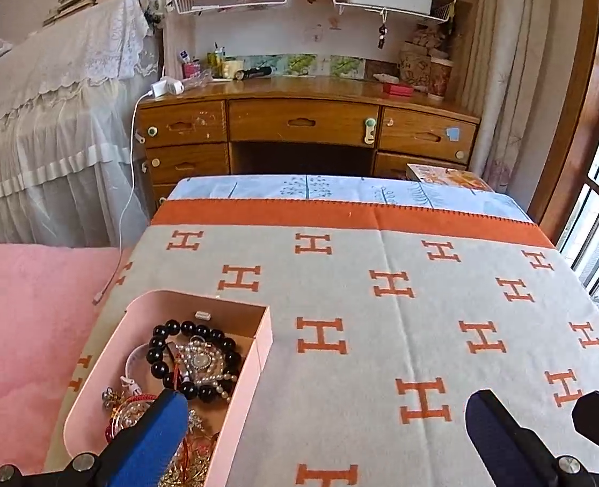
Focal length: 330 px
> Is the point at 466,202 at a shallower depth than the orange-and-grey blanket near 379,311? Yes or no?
No.
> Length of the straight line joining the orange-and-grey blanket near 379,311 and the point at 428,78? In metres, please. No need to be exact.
The distance is about 1.15 metres.
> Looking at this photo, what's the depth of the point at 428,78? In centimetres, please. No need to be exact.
It's 112 centimetres away.
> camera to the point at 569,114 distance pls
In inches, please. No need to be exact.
Around 26 inches.
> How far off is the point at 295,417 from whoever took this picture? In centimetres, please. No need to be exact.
24 centimetres or so.
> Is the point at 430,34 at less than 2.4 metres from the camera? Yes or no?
Yes.
